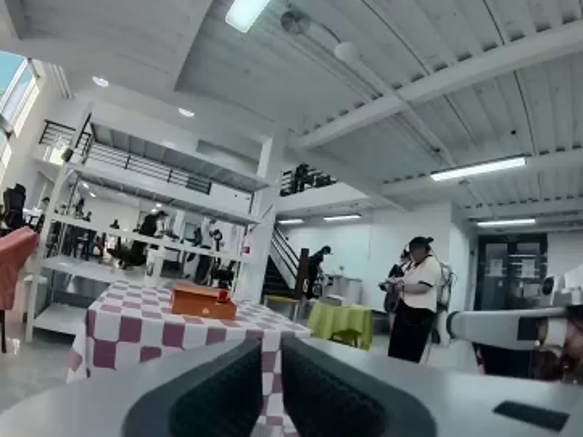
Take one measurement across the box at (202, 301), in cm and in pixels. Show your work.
Physical span ≈ 22.8 cm
Edge pixels: (173, 298), (235, 306)
Span in the image = sqrt((235 - 173)^2 + (306 - 298)^2) = 63 px
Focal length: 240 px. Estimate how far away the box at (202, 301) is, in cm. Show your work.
Depth = focal length * physical span / span in the image = 240 * 22.8 / 63 = 86.9 cm
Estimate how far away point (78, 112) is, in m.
6.01
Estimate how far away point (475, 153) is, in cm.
263.3
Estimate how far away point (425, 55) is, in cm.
163.0
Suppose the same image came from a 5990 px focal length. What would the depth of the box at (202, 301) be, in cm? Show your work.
Depth = focal length * physical span / span in the image = 5990 * 22.8 / 63 = 2167.8 cm
